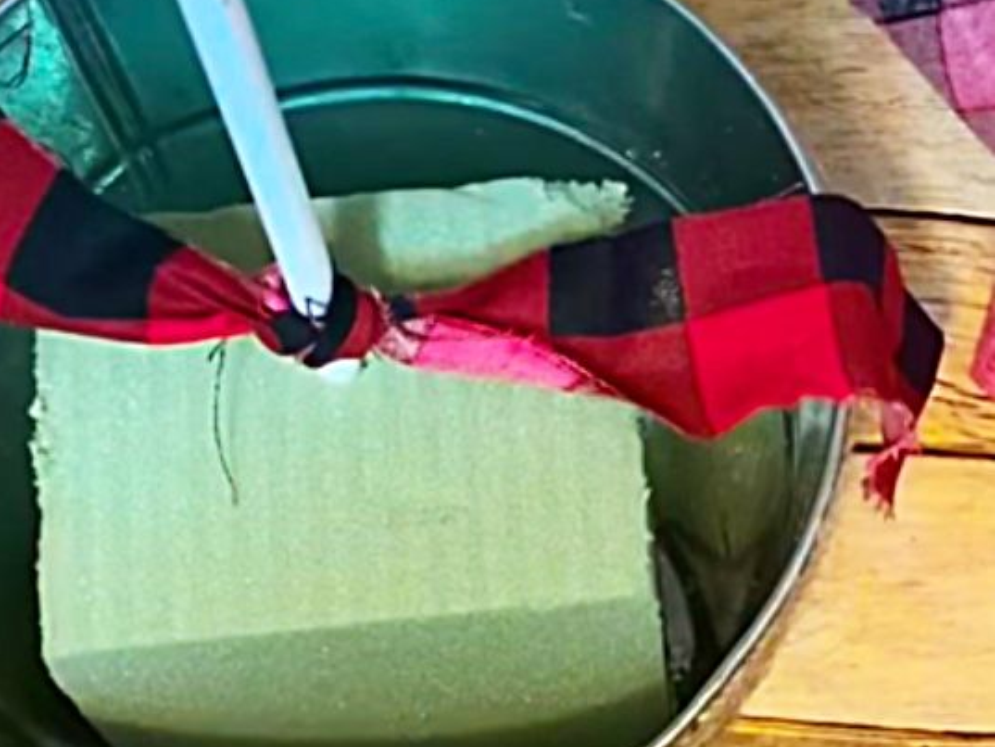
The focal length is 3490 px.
The real-world distance between the galvanized metal bucket near [365, 112] and the plaid fabric knot near [503, 325] is approximately 0.099 m.
From the lens, the galvanized metal bucket is about 0.697 m away.
